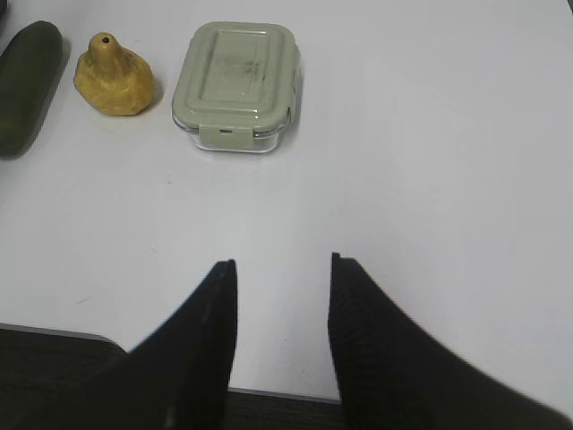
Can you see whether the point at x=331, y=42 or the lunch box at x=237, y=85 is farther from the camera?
the point at x=331, y=42

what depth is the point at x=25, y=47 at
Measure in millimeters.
438 mm

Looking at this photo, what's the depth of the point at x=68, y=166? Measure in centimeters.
41.5 cm

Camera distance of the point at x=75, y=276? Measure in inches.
14.0 in

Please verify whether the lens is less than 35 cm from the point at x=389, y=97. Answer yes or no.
no

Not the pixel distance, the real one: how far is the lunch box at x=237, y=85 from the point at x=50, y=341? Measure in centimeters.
25.3 cm

